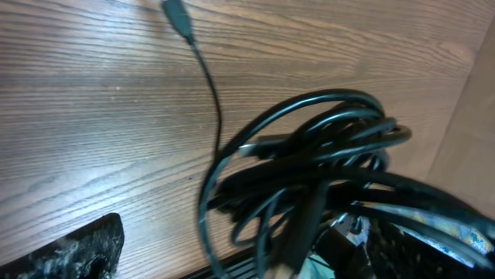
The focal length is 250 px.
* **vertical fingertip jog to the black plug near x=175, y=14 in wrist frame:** 0.075m up.
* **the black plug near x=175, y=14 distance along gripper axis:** 0.195m.
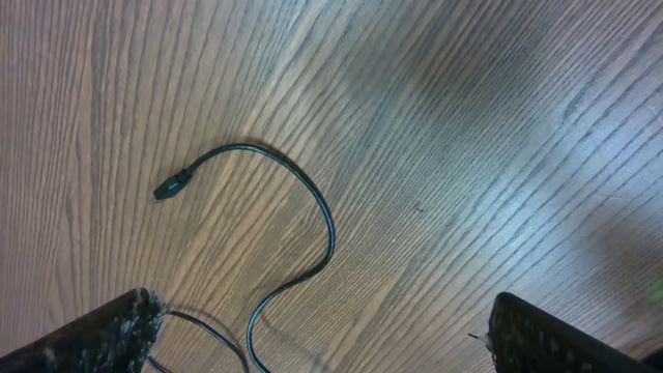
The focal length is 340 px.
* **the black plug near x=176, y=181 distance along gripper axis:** 0.180m.
